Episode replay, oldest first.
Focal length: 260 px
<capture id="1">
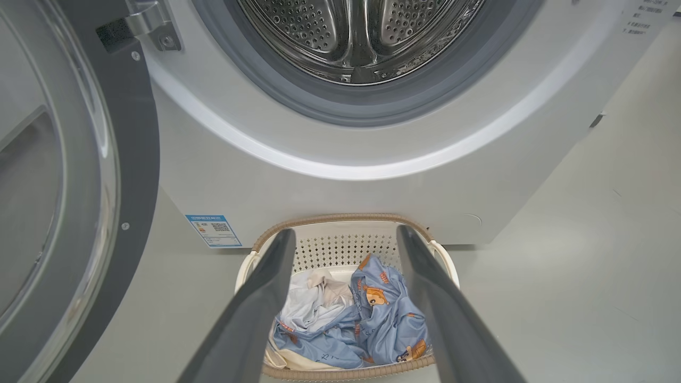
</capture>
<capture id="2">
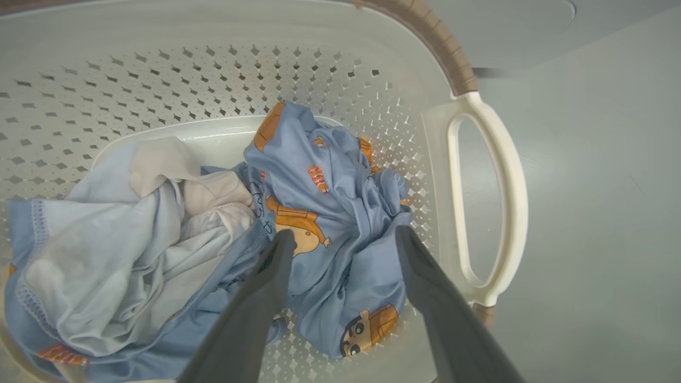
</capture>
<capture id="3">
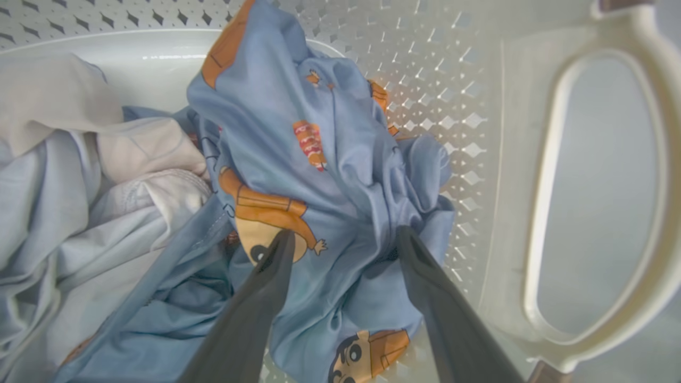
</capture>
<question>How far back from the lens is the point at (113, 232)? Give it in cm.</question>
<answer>roughly 10cm</answer>
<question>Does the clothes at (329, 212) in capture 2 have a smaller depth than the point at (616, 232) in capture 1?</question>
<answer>yes</answer>
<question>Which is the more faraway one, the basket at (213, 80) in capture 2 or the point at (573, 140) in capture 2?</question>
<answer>the point at (573, 140) in capture 2</answer>
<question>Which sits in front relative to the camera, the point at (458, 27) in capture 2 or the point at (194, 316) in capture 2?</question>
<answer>the point at (194, 316) in capture 2</answer>
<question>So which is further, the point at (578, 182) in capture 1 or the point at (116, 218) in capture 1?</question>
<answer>the point at (578, 182) in capture 1</answer>
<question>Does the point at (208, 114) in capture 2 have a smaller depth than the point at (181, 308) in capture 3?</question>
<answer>no</answer>
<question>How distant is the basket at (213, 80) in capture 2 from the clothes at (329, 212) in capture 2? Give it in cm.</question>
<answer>roughly 12cm</answer>
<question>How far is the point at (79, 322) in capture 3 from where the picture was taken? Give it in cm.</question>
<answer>roughly 10cm</answer>
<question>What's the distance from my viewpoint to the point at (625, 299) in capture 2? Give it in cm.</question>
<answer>roughly 41cm</answer>
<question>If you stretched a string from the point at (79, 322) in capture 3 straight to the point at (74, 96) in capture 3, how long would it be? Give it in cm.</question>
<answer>roughly 9cm</answer>
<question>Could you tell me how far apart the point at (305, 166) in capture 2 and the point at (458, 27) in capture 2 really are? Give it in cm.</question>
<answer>roughly 20cm</answer>
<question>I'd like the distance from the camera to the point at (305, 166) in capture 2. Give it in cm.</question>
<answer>roughly 16cm</answer>
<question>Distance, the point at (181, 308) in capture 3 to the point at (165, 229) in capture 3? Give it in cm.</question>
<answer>roughly 4cm</answer>
